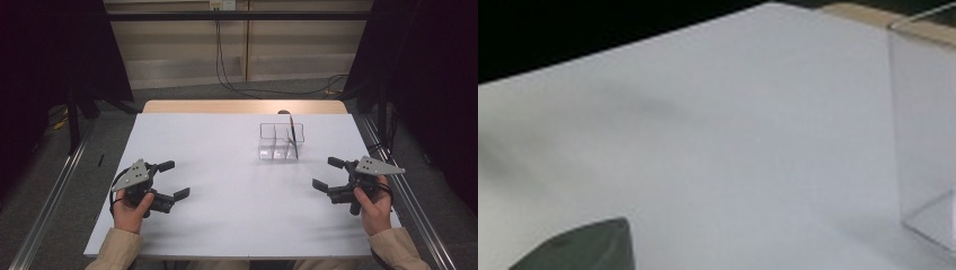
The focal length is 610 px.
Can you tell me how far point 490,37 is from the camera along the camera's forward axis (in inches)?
35.24

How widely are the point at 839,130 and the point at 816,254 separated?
0.432ft

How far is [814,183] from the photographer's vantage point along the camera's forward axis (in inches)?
13.48

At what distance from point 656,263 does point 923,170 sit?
0.137m

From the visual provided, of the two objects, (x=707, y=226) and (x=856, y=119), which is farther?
(x=856, y=119)

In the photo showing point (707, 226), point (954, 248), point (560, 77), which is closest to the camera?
point (954, 248)

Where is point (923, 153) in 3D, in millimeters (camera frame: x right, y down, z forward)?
(89, 7, 256)

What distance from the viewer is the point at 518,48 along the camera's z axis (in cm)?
91.3

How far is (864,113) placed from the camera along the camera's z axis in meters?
0.413

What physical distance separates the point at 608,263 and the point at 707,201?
270 millimetres

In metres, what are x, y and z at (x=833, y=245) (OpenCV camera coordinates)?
(0.056, 0.053, 0.288)

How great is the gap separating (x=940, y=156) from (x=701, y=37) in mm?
424

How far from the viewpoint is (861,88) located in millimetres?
454

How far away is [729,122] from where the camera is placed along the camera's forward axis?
441mm

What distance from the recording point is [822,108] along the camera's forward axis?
43.6cm

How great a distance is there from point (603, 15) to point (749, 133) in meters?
0.589

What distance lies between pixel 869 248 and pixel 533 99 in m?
0.360

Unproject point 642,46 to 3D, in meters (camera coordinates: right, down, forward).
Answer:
(-0.069, -0.086, 0.649)

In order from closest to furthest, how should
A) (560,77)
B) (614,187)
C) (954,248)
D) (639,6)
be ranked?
(954,248) < (614,187) < (560,77) < (639,6)

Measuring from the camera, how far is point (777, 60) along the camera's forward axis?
542 mm

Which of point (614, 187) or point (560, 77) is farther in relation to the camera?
point (560, 77)

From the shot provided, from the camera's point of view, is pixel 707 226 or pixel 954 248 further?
pixel 707 226

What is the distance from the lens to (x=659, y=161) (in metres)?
0.406
